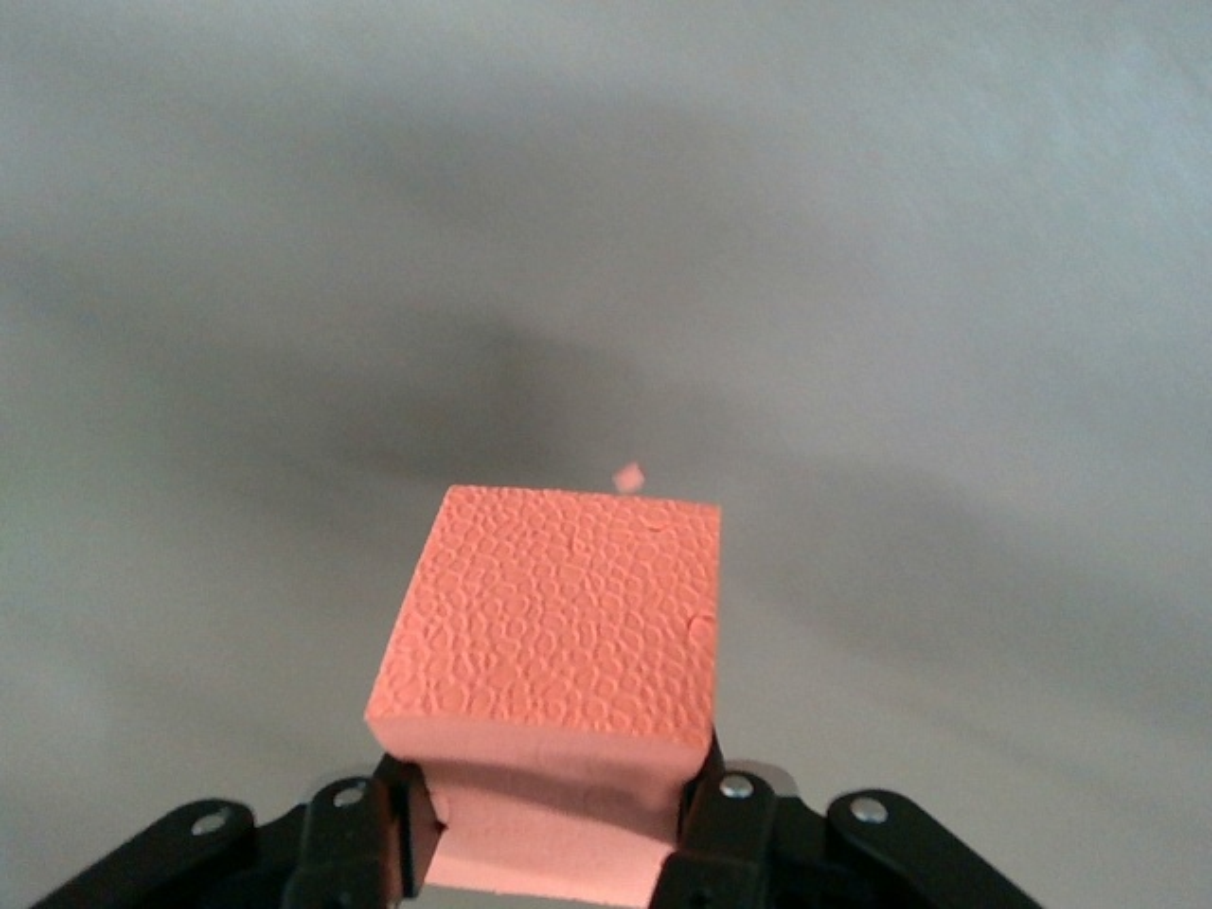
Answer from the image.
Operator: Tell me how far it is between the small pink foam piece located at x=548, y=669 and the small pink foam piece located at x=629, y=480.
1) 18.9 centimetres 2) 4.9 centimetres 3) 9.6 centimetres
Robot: 1) 18.9 centimetres
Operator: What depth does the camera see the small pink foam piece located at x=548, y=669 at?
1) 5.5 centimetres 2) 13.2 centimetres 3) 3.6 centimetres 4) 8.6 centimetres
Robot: 2) 13.2 centimetres
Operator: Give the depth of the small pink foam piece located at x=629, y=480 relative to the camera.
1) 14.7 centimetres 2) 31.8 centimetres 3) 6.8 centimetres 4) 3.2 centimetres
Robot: 2) 31.8 centimetres
